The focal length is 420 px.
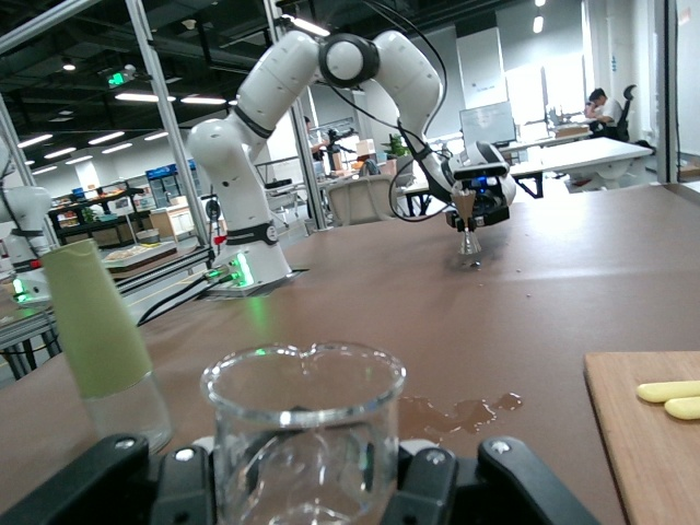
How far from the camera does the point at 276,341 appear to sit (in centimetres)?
68.1

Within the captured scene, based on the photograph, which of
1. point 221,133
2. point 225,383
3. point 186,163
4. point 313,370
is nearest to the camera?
point 225,383

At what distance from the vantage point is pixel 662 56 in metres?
1.11

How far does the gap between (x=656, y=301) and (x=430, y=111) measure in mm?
616

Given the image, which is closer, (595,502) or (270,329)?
(595,502)

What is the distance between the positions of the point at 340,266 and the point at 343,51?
491 millimetres

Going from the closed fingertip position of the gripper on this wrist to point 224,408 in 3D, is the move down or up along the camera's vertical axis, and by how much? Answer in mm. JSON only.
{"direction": "up", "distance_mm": 21}

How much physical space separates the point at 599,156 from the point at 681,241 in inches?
72.51

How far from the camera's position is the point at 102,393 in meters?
0.42

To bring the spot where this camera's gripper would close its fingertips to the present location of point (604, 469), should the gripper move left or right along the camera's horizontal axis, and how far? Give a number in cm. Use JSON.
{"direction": "right", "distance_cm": 20.0}

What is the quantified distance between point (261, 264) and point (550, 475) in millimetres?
949

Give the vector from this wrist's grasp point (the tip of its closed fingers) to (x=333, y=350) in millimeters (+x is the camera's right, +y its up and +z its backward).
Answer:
(4, 28, 7)

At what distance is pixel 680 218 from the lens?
887 millimetres

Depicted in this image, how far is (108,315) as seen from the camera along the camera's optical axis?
0.42 meters

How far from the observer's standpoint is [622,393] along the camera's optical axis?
367 millimetres

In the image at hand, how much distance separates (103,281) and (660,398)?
51.6 centimetres

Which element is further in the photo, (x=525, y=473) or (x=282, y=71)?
(x=282, y=71)

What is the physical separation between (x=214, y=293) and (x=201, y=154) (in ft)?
1.12

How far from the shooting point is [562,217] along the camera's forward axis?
1.11 metres

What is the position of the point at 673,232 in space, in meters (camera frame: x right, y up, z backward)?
(0.620, 0.062, -0.810)

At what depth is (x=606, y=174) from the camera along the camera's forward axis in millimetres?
2253

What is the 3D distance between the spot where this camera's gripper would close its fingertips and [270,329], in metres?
0.59

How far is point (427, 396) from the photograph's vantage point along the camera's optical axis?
454 millimetres

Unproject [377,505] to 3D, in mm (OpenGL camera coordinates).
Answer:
(5, -50, -87)

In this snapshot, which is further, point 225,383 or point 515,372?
point 515,372

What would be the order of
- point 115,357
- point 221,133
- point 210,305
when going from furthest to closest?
point 210,305
point 221,133
point 115,357

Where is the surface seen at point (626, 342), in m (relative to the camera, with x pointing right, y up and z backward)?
(0.309, -0.089, -0.474)
